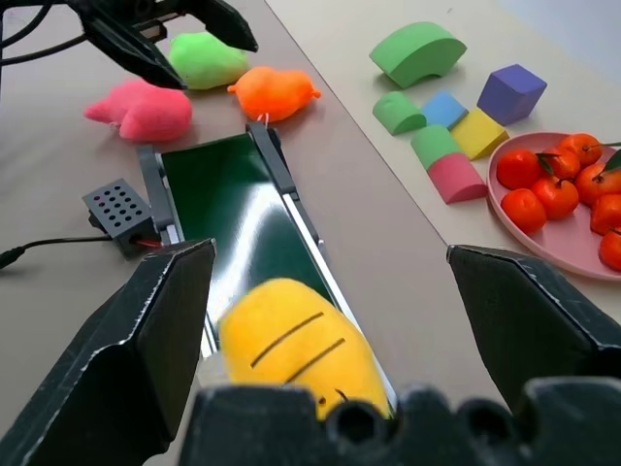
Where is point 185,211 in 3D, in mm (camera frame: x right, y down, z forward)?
(-88, -16, 286)

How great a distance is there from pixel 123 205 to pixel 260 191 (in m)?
0.12

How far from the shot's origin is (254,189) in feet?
1.00

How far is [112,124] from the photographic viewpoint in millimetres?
386

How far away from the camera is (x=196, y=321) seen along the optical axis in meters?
0.09

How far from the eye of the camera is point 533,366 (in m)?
0.07

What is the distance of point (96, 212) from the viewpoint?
0.32 m

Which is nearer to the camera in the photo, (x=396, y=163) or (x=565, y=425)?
(x=565, y=425)

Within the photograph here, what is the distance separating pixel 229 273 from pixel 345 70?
373mm

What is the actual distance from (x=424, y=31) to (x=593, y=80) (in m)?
0.26

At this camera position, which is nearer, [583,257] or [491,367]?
[491,367]

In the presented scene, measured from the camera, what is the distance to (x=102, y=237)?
1.020 feet

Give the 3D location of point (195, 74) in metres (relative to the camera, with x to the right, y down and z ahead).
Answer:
(-0.125, -0.183, 0.441)

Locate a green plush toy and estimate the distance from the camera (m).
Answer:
(206, 58), 0.442 m

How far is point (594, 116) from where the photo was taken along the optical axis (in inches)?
18.62

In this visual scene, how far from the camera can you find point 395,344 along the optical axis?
290mm

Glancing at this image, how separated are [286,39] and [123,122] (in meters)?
0.30

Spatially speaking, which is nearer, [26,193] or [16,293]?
[16,293]
